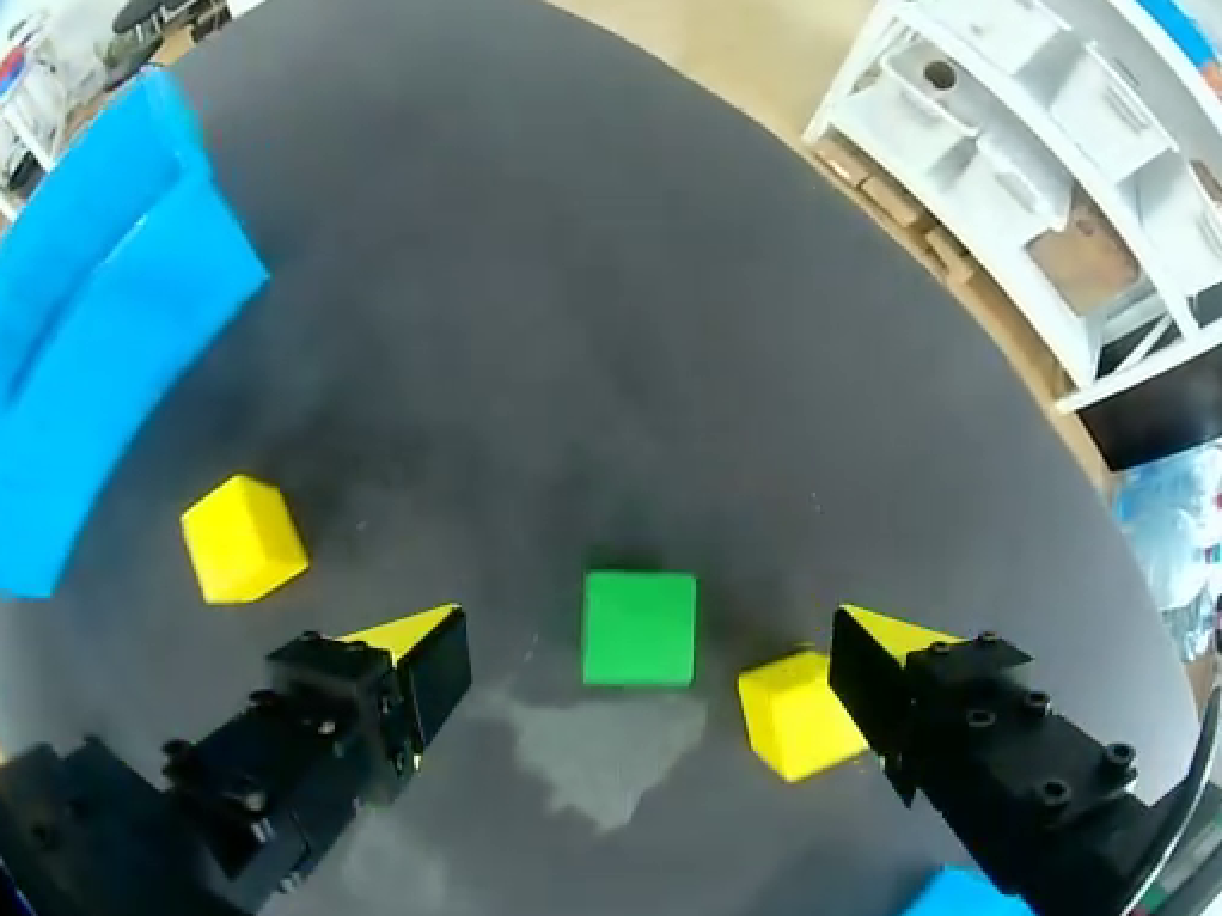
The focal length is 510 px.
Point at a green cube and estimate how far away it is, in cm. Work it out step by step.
Position in the image: (637, 627)
Edges: (582, 629), (697, 629)
Apparent size = 697 - 582 = 115 px
Actual size: about 3.0 cm
Distance = focal length * actual size / apparent size = 510 * 3.0 / 115 = 13.3 cm
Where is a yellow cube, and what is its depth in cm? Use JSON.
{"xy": [804, 713], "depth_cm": 12.4}
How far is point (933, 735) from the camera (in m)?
0.060
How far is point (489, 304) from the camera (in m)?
0.170
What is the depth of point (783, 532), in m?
0.168
